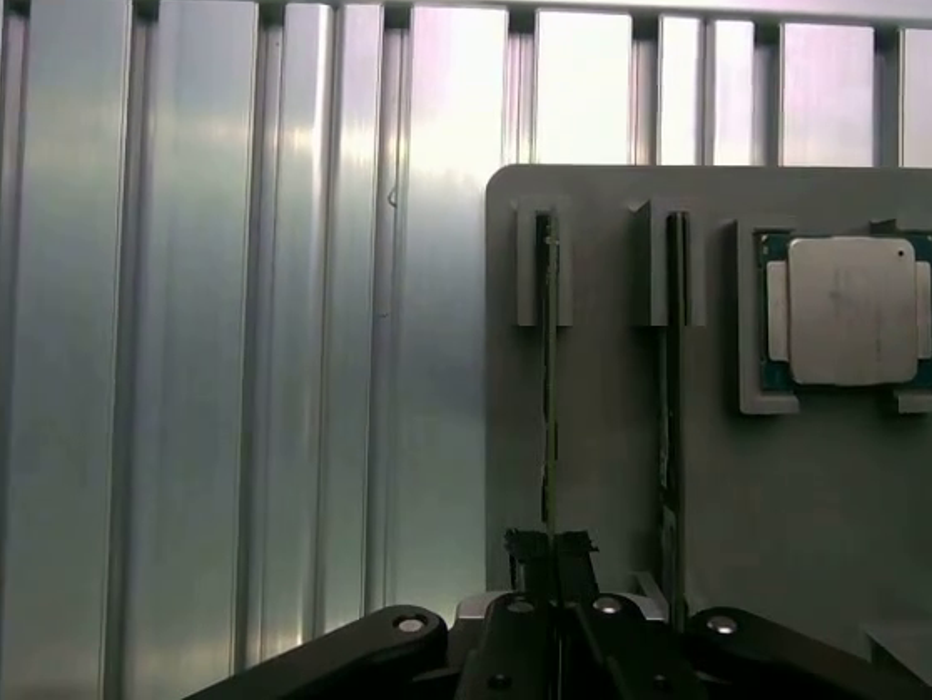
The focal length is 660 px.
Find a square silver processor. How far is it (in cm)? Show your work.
Position in the image: (850, 286)
Edge pixels: (853, 238), (853, 385)
Size in pixels = 385 - 238 = 147 px
Real size ≈ 4.2 cm
Depth = focal length × real size / size in pixels = 660 × 4.2 / 147 = 18.9 cm
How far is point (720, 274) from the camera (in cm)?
20.0
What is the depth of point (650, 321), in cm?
17.8
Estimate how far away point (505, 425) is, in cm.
19.9
